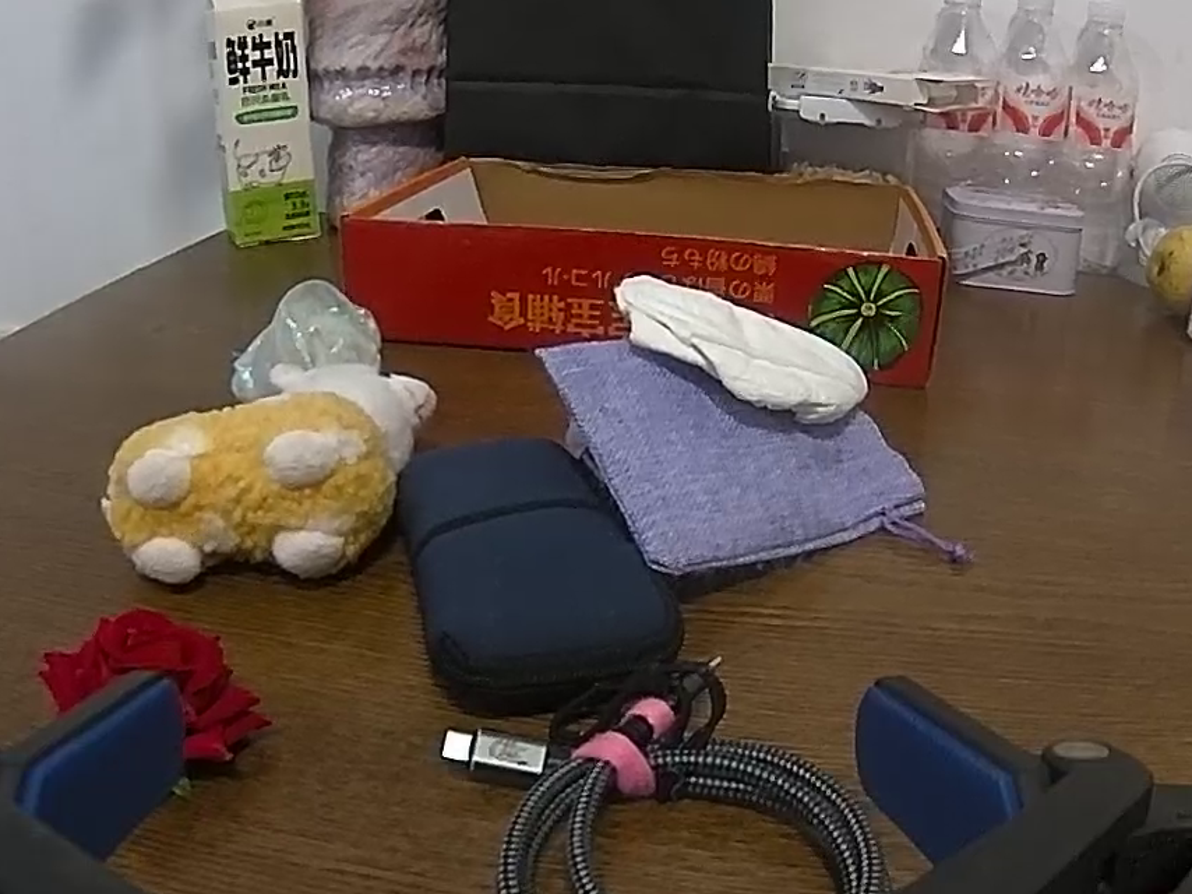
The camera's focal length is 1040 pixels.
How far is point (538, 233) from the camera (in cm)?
53.7
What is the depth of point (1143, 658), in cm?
30.0
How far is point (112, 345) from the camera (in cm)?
60.6
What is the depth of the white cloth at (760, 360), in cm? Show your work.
Real size ≈ 10.4 cm
Edge pixels: (614, 297), (861, 404)
Size in the image = sqrt((861 - 614)^2 + (404 - 297)^2) = 269 px
Distance = focal length * real size / size in the image = 1040 * 10.4 / 269 = 40.2 cm
